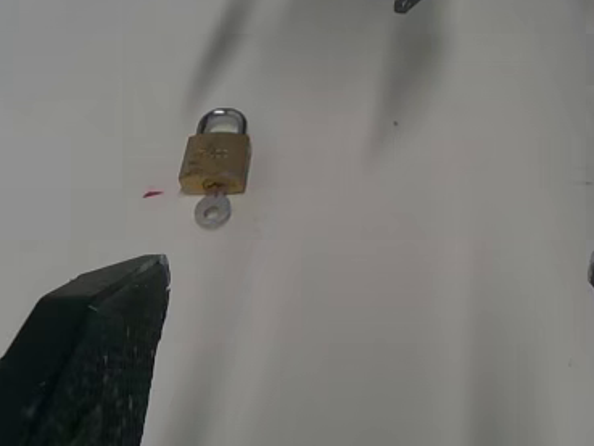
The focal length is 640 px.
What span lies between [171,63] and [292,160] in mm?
85

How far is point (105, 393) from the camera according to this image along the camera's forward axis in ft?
0.250

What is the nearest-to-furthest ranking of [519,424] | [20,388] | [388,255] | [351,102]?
[20,388] < [519,424] < [388,255] < [351,102]

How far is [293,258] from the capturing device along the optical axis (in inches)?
8.17

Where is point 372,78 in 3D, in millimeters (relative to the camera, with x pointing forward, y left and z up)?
(262, -31, 60)

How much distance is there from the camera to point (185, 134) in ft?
0.820

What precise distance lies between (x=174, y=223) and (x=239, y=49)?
0.334ft

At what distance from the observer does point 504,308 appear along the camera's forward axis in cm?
18.8

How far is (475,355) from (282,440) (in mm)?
60

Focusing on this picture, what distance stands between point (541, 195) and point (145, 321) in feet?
0.535

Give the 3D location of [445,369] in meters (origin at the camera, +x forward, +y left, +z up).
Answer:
(0.178, -0.042, -0.042)

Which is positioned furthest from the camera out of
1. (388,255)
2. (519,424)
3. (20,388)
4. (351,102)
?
(351,102)

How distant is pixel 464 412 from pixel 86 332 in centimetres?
12.6

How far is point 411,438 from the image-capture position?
16.7cm

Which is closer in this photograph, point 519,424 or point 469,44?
point 519,424

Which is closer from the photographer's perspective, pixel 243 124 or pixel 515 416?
pixel 515 416

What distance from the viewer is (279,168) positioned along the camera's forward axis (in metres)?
0.233

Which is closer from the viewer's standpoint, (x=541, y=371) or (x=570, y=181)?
(x=541, y=371)

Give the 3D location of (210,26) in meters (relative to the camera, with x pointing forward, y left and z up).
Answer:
(0.300, 0.041, 0.093)

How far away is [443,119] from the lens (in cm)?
24.2

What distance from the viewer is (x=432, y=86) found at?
25.6cm

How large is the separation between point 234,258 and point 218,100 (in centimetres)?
8.2

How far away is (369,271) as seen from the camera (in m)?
0.201
